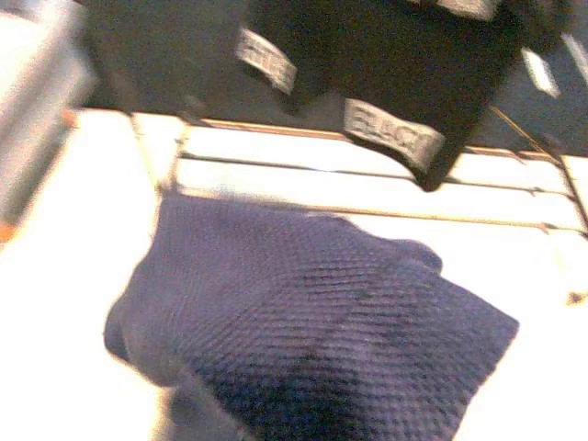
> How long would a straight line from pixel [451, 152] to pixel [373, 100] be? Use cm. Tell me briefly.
Approximately 11.1 cm.
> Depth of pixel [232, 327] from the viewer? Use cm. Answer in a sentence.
The depth is 7.0 cm.
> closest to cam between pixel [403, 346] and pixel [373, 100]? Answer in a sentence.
Pixel [403, 346] is in front.
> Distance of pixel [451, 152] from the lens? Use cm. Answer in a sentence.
I'd say 43.9 cm.
